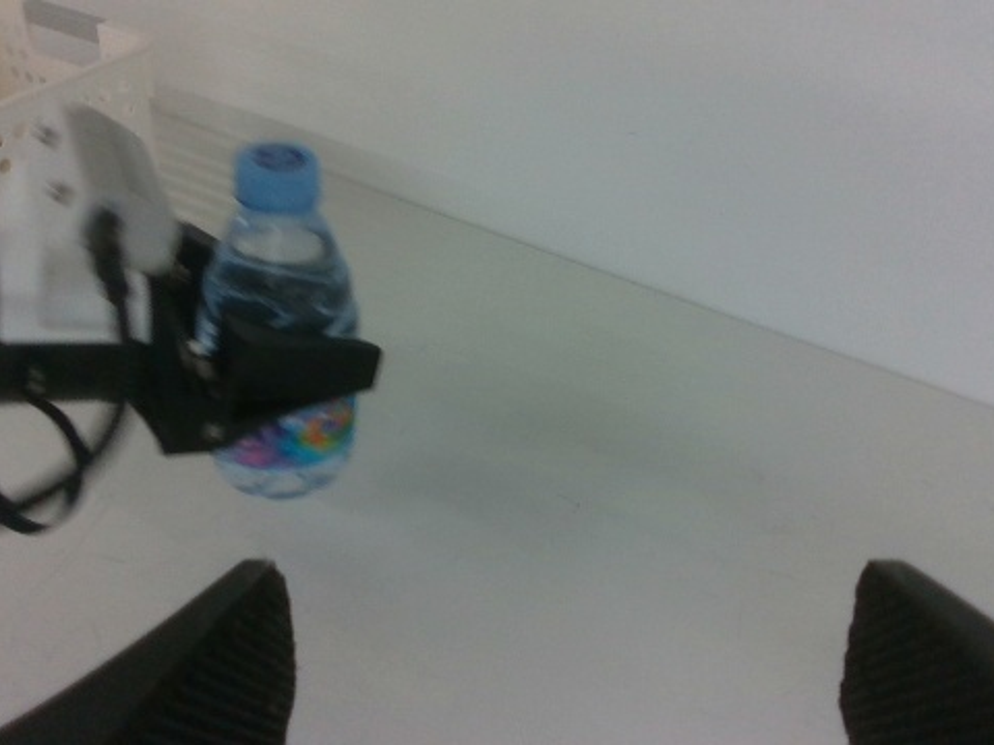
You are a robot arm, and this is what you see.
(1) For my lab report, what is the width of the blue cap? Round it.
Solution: 3 cm
